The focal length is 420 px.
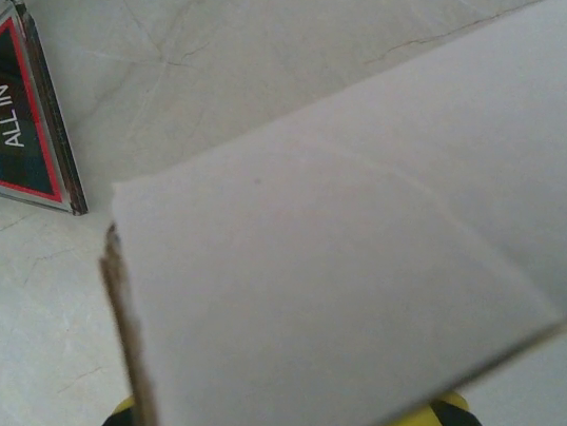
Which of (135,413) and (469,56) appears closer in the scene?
(135,413)

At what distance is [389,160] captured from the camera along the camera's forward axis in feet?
0.425

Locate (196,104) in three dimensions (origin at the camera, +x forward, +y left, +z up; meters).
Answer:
(0.135, 0.029, 0.035)

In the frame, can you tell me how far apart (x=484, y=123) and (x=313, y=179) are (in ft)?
0.194

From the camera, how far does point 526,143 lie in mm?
132

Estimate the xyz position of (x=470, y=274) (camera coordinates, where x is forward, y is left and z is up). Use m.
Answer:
(0.122, -0.055, -0.018)

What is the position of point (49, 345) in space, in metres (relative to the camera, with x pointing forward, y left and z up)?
(0.140, 0.079, -0.045)

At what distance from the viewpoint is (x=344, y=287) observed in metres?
0.116

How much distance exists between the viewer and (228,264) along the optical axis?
0.119 metres

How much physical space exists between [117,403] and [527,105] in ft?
0.556

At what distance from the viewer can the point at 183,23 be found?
0.133 meters

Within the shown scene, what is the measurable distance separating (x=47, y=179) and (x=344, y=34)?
106mm

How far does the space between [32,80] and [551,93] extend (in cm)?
16.7

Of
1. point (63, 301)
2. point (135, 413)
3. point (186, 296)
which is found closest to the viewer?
point (135, 413)

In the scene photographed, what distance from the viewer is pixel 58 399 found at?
14.1cm

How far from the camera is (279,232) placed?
0.122 meters

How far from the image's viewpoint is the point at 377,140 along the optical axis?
0.430 feet

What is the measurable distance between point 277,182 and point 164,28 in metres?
0.063

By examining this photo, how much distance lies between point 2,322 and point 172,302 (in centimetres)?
6.8

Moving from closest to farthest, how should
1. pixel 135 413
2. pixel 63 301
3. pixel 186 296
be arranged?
pixel 135 413, pixel 186 296, pixel 63 301

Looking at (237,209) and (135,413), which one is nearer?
(135,413)

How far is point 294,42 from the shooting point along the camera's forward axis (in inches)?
5.28

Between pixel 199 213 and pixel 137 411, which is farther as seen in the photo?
pixel 199 213
